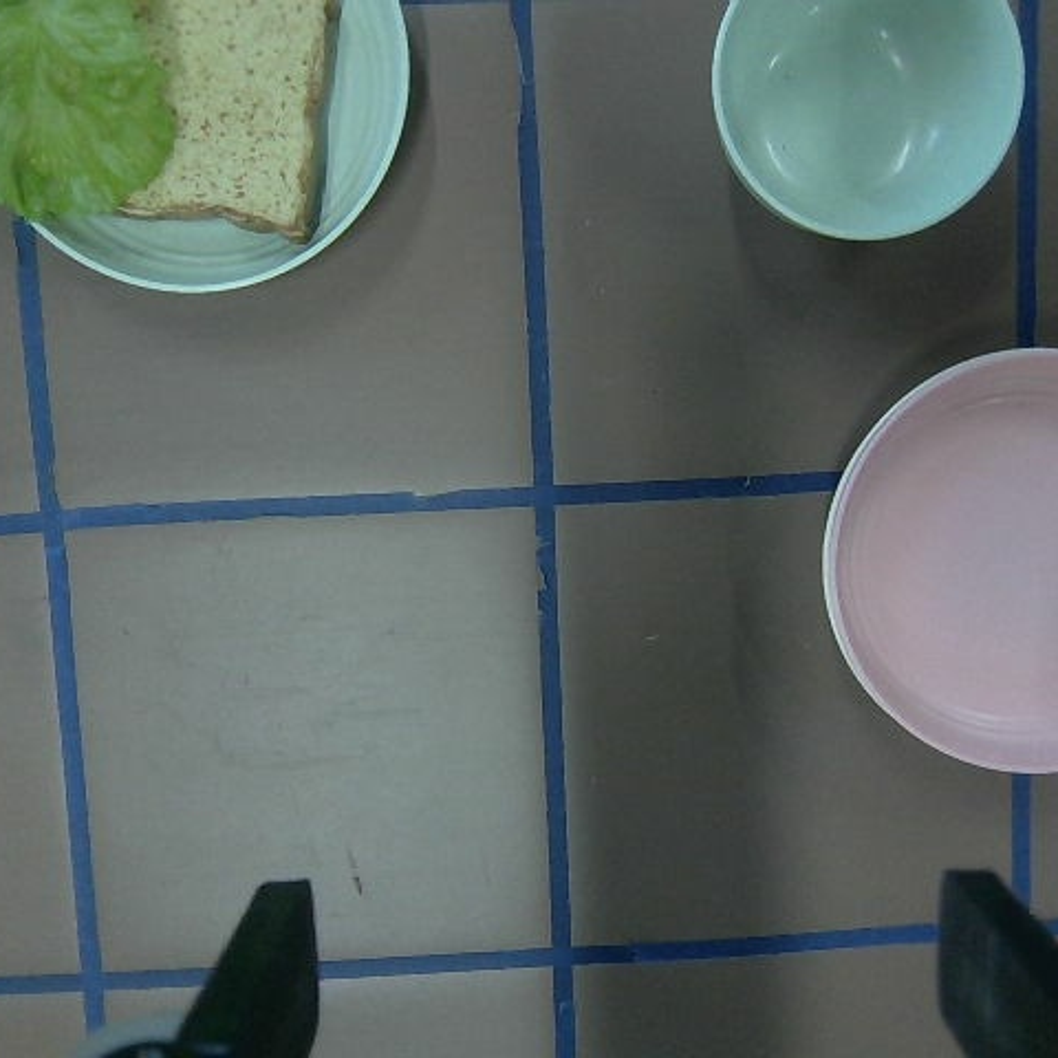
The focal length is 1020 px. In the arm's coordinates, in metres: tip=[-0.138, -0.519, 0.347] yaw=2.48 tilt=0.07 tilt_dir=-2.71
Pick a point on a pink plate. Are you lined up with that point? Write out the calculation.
Pink plate: at (1032, 538)
Spot straight below the gripper: (549, 614)
Error right in the picture ≈ 0.240 m
Error up in the picture ≈ 0.034 m
Picture right, in the arm's axes = (cos(yaw), sin(yaw)) = (cos(2.48), sin(2.48)) = (-0.789, 0.614)
Picture up, in the arm's axes = (-sin(yaw), cos(yaw)) = (-0.614, -0.789)
Move = error right × picture right + error up × picture up = 0.240 × (-0.789, 0.614) + 0.034 × (-0.614, -0.789) = (-0.210, 0.121) m
Target = tip + move = (-0.138, -0.519) + (-0.210, 0.121) = (-0.348, -0.398) m
Distance to move = √((-0.210)² + 0.121²) = 0.242 m
Lined up (within 0.02 m)? 0.242 ≥ 0.02, so no
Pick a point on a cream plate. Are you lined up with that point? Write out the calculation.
Cream plate: at (162, 254)
Spot straight below the gripper: (549, 614)
Error right in the picture ≈ -0.178 m
Error up in the picture ≈ 0.176 m
Picture right, in the arm's axes = (cos(yaw), sin(yaw)) = (cos(2.48), sin(2.48)) = (-0.789, 0.614)
Picture up, in the arm's axes = (-sin(yaw), cos(yaw)) = (-0.614, -0.789)
Move = error right × picture right + error up × picture up = -0.178 × (-0.789, 0.614) + 0.176 × (-0.614, -0.789) = (0.032, -0.248) m
Target = tip + move = (-0.138, -0.519) + (0.032, -0.248) = (-0.106, -0.767) m
Distance to move = √(0.032² + (-0.248)²) = 0.250 m
Lined up (within 0.02 m)? 0.250 ≥ 0.02, so no
